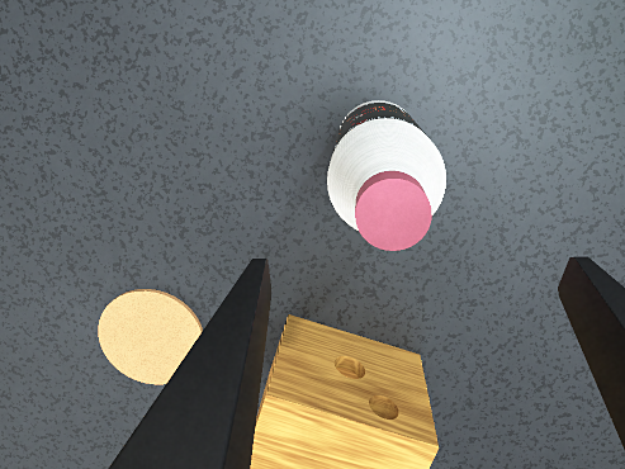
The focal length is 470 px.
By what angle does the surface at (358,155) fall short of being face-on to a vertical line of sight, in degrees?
64°.
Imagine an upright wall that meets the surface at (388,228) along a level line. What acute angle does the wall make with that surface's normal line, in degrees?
0°.
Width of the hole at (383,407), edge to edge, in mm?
21 millimetres.
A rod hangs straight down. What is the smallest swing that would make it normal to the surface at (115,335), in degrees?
0°.
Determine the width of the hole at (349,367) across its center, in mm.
24 millimetres.
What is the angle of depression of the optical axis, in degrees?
68°.
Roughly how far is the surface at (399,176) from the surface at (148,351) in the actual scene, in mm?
321 millimetres.
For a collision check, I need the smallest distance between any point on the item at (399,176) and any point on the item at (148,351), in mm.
180 millimetres.
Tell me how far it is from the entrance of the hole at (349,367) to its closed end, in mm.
11 millimetres.
